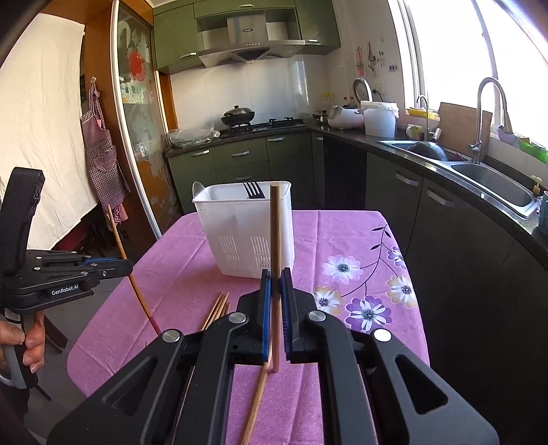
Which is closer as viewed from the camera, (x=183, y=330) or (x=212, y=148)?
(x=183, y=330)

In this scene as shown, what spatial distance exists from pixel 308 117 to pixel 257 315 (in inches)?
92.52

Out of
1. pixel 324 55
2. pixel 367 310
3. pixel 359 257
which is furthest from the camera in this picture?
pixel 324 55

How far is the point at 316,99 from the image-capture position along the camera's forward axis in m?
2.008

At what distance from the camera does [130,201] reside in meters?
1.201

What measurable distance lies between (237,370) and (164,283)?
9.45 inches

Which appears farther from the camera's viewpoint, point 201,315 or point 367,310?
point 201,315

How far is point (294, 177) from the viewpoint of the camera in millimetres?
1884

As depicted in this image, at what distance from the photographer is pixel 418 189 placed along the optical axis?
24.41 inches

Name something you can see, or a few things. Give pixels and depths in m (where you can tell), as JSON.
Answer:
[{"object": "wok", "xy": [238, 115], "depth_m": 1.673}, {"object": "lighter chopstick", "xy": [276, 233], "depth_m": 0.112}, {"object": "sink", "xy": [493, 185]}]

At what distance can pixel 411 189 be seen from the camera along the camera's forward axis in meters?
0.663

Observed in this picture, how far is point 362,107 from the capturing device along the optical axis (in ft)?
3.469

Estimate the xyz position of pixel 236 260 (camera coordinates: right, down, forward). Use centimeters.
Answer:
(-6.0, 5.7, 34.7)

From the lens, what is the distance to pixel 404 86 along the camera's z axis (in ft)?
3.343

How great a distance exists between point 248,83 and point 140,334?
2.297 m

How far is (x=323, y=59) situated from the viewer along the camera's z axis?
1.771 meters

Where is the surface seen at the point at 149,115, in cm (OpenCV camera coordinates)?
(-98.9, -88.7, 131.8)

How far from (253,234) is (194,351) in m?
0.245
